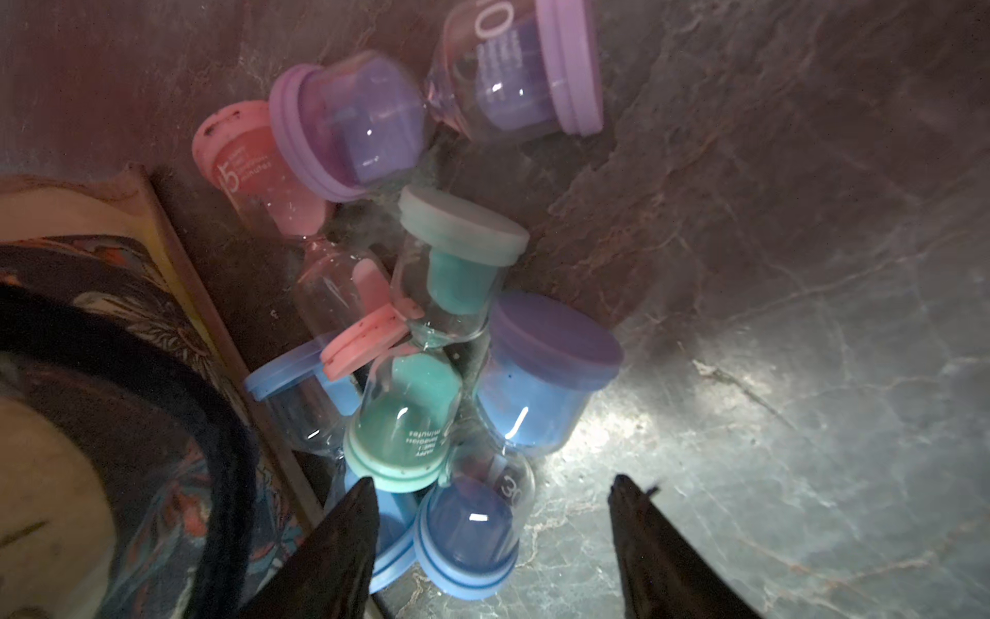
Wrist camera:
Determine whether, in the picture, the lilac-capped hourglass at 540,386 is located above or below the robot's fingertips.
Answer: above
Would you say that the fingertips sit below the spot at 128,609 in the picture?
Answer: no
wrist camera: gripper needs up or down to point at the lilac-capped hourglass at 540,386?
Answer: up
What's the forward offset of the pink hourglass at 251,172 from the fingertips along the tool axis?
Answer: approximately 7 cm
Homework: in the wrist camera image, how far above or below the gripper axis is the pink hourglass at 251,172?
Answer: 7 cm up
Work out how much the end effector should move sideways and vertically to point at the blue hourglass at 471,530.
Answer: 1 cm to the left, 4 cm down
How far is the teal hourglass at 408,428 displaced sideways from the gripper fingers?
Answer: 3 cm to the left
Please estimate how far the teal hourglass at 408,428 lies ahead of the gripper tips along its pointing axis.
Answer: approximately 4 cm
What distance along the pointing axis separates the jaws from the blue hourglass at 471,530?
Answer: approximately 2 cm
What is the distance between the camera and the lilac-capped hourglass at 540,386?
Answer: approximately 10 cm
